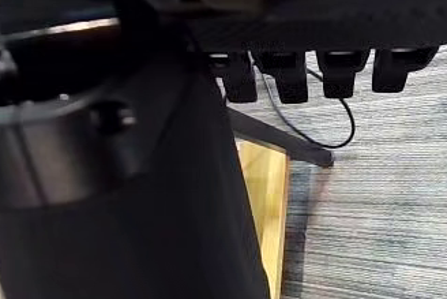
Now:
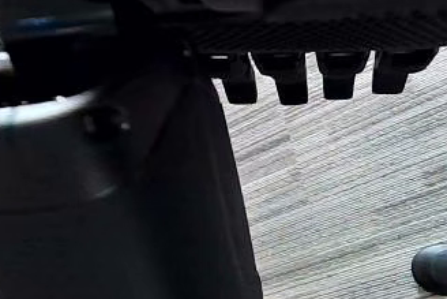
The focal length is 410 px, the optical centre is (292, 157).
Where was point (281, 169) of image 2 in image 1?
[431, 95]
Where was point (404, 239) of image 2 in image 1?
out of view
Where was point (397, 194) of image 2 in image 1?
out of view
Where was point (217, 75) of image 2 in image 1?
on the gripper
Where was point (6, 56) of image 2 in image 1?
on the gripper
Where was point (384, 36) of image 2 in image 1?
on the gripper
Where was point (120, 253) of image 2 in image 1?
on the gripper
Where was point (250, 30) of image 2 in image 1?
on the gripper
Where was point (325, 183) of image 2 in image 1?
out of view
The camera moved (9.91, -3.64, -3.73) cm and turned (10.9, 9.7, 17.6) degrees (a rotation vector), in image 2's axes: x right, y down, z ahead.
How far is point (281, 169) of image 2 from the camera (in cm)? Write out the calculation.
Match in image 1: (431, 95)
Lens distortion: small
With the camera's turn undone = (431, 95) rotated by (-10.9, -9.7, -17.6) degrees = (344, 147)
Shift in x = 344 − 281 = 63 px
Pixels from centre = 344 − 292 = 52 px
Depth = (focal length × move right − pixels from centre × move ahead) / shift = (410 × 9.91 − 52 × (-3.73)) / 63 = (4063.1 − (-193.96)) / 63 = 4257.06 / 63 = 67.6 cm
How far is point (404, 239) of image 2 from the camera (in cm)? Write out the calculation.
Match in image 1: out of view, so can't triangulate
Depth ≈ 57.3 cm
